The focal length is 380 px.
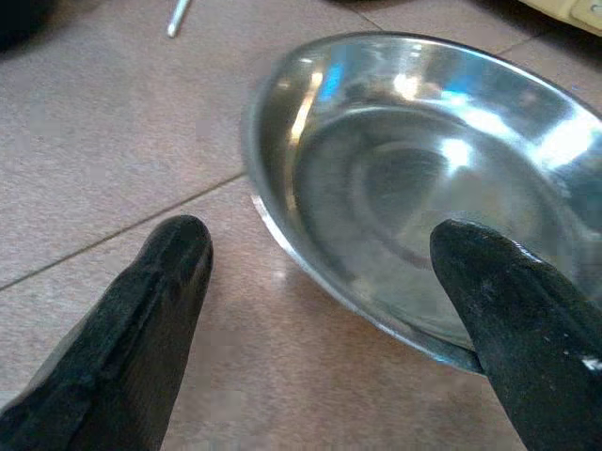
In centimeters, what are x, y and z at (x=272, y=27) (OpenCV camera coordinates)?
(-1.9, -12.0, 23.0)

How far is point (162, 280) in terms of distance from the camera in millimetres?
71

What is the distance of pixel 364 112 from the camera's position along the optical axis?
0.186m

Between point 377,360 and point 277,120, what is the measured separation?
3.96 inches

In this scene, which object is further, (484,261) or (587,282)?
(587,282)

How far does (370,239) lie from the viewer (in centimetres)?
14.9

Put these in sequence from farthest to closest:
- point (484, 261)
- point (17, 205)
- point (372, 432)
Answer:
point (17, 205)
point (372, 432)
point (484, 261)

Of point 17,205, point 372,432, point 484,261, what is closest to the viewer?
point 484,261

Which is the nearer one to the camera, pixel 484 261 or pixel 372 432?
pixel 484 261

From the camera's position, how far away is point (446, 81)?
0.189m

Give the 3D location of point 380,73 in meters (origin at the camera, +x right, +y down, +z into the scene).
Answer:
(0.038, -0.074, 0.186)

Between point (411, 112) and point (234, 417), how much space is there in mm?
157

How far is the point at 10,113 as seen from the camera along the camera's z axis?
0.163 metres

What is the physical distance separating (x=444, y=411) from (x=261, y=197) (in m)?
0.087

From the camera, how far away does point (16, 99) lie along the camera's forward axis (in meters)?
0.168

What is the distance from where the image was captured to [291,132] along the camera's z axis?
0.165 meters

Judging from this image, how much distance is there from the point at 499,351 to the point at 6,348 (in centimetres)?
13.0

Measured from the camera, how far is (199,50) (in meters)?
0.207

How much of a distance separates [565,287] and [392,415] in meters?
0.068

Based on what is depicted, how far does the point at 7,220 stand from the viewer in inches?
5.26

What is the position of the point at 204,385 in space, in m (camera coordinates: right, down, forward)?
(-0.029, 0.047, 0.111)

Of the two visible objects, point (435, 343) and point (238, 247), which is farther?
point (238, 247)

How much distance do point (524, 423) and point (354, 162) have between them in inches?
4.85
